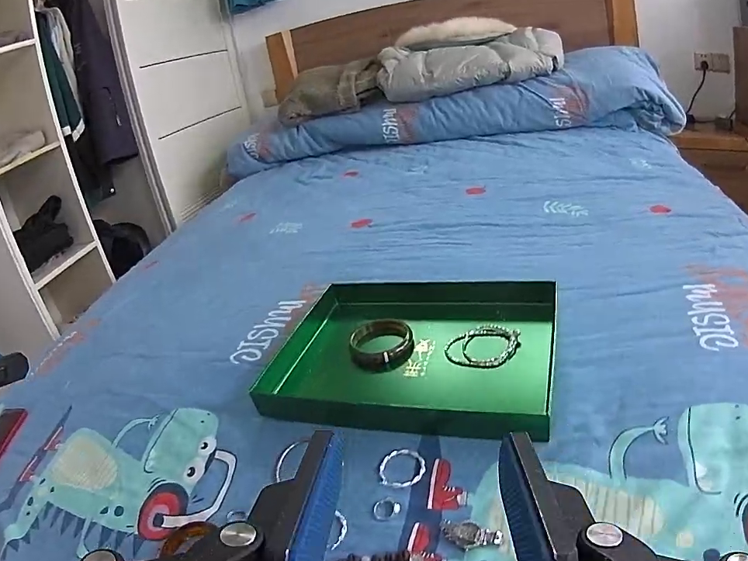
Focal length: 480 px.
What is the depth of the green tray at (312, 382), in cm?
54.0
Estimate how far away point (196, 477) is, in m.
0.434
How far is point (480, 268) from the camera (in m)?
0.687
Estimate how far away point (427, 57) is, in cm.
140.5
